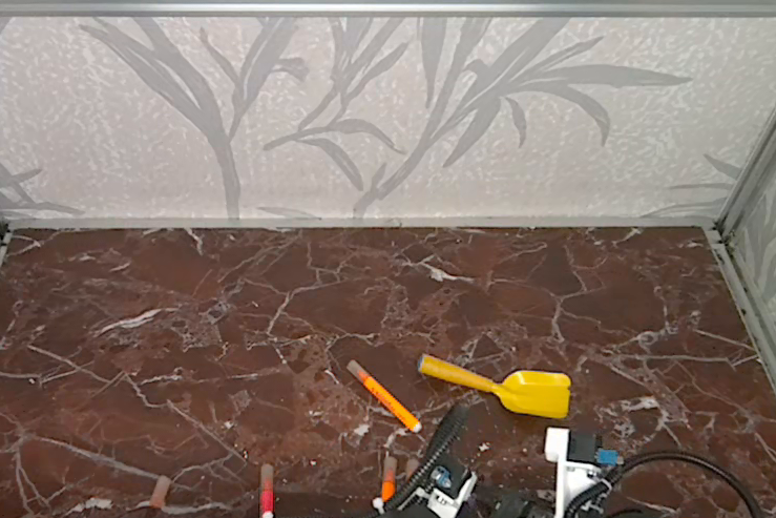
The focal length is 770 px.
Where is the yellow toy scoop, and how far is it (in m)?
(531, 392), 1.035 m
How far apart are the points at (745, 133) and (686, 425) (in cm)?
46.3
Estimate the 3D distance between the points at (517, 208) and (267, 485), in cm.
62.8
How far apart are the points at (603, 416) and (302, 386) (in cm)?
40.0
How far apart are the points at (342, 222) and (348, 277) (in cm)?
13.8
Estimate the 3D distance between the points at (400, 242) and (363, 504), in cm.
44.9
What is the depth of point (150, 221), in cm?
127.6
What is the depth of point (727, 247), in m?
1.258
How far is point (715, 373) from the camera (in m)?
1.066
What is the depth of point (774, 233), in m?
1.180
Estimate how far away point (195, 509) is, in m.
0.935
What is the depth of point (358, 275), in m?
1.173
